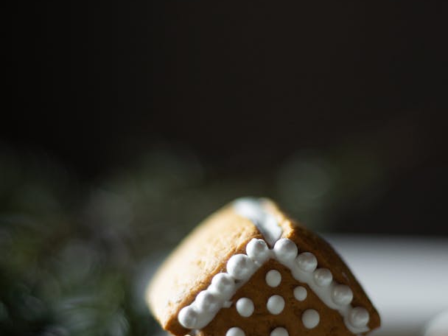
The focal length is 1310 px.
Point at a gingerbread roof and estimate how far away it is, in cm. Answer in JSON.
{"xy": [240, 259], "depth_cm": 31.8}
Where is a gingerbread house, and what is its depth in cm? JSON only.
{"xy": [259, 335], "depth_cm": 32.3}
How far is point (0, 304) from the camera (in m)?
0.381
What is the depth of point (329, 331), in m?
0.329
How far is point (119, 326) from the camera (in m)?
0.399
